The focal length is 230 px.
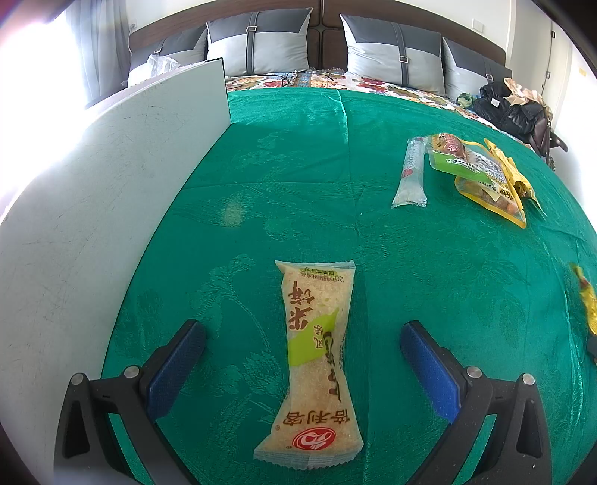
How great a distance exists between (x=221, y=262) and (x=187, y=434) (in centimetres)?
10.2

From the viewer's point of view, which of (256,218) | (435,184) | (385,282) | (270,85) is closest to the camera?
(385,282)

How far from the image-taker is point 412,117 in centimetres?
30.7

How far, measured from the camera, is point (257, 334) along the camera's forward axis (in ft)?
0.359

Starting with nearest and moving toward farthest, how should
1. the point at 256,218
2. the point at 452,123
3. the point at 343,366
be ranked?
the point at 343,366
the point at 256,218
the point at 452,123

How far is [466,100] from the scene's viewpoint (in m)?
0.735

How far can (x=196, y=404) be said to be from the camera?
85 mm

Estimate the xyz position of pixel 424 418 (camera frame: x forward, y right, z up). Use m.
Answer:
(0.079, 0.061, -0.080)

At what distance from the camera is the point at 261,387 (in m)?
0.093

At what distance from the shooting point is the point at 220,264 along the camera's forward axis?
0.134m

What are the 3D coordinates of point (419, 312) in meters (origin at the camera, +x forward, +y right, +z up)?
(0.114, 0.067, -0.032)

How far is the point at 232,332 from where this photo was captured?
4.30 inches

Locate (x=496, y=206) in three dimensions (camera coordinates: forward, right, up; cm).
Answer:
(15.7, 18.7, 4.7)

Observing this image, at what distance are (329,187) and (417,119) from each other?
0.277 m

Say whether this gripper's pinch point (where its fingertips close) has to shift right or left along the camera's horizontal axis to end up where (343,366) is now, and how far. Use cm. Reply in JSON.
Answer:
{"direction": "right", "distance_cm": 2.0}

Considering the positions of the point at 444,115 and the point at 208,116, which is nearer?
the point at 208,116

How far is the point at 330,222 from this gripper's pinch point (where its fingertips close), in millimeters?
65

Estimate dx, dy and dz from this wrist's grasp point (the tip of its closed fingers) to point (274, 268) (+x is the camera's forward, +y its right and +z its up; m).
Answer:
(0.002, -0.015, 0.027)

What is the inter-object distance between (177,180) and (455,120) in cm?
51.8

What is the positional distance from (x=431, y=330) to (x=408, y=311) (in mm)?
18

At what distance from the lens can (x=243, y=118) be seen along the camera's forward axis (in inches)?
11.03

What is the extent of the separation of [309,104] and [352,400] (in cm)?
38.4

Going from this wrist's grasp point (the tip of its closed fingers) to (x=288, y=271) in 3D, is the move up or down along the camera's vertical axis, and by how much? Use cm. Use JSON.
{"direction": "up", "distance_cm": 2.7}

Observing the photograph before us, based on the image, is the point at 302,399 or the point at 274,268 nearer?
the point at 302,399

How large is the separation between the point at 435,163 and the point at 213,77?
0.245 m

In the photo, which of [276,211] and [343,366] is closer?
[343,366]

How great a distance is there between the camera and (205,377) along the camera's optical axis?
0.310 feet
